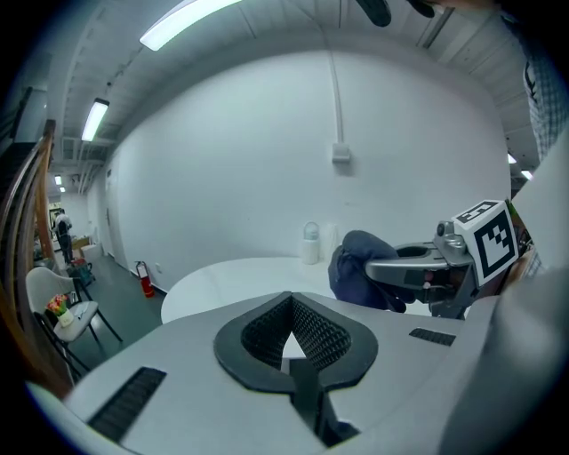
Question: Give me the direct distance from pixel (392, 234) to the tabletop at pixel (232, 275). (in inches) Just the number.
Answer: 33.8

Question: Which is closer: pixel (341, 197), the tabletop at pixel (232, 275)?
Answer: tabletop at pixel (232, 275)

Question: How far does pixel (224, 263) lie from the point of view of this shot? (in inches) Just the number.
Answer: 26.5

